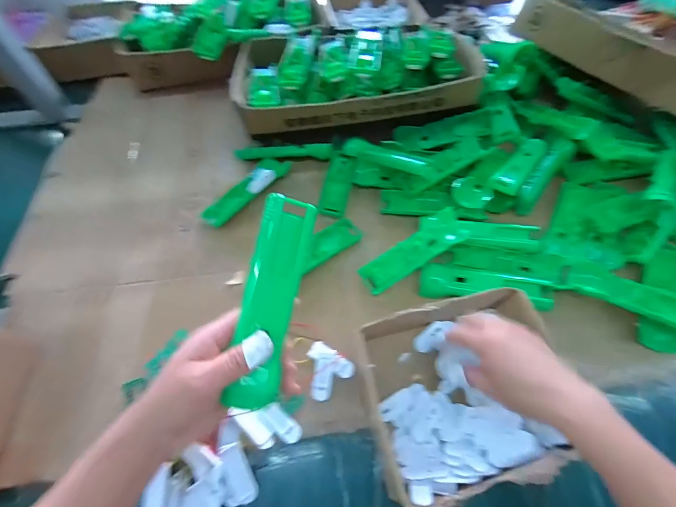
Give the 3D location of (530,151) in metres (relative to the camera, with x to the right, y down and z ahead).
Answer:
(0.322, -0.171, 0.553)

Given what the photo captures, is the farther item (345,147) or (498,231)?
(345,147)

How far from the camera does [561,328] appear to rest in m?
0.45

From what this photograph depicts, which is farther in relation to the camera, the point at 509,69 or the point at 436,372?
the point at 509,69

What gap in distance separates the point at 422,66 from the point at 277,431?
587mm

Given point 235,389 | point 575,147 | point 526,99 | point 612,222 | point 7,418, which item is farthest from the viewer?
point 526,99

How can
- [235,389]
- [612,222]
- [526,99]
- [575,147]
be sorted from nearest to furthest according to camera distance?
[235,389]
[612,222]
[575,147]
[526,99]

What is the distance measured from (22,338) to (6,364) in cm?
3.0

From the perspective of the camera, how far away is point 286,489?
0.35 metres

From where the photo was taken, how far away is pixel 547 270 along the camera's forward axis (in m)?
0.46

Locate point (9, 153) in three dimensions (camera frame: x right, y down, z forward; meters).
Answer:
(-0.767, -0.233, 0.775)

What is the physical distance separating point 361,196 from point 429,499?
15.68 inches

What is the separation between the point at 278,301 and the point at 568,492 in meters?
0.37

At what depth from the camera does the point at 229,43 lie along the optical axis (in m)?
0.68

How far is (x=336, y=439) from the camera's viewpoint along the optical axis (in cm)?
37.4

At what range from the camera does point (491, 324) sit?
30.6cm

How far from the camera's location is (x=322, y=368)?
397 millimetres

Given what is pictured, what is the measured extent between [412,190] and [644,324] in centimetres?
34.6

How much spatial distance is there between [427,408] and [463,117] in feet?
1.52

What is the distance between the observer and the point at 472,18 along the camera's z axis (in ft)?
2.64

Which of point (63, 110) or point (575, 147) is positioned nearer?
point (575, 147)

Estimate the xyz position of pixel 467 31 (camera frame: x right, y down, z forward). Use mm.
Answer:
(310, -532, 794)

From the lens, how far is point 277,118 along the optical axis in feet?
1.81
